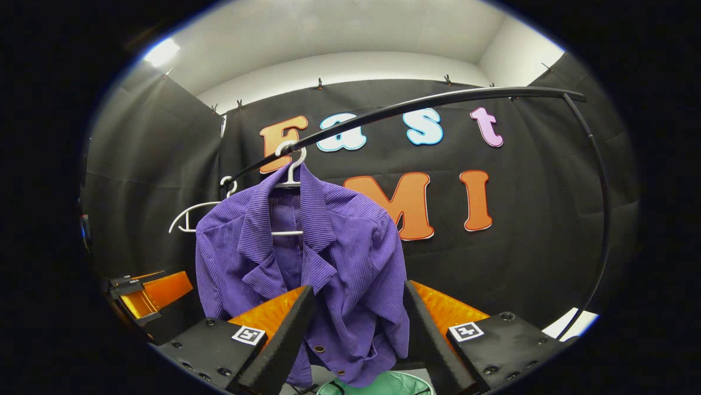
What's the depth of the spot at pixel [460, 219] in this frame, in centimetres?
76.1 cm
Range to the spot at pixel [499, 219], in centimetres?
73.4 cm
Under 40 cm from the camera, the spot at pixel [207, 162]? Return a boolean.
False
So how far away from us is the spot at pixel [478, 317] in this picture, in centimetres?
6.7 cm
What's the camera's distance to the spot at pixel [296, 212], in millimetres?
360 mm
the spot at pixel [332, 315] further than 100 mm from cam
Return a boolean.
True
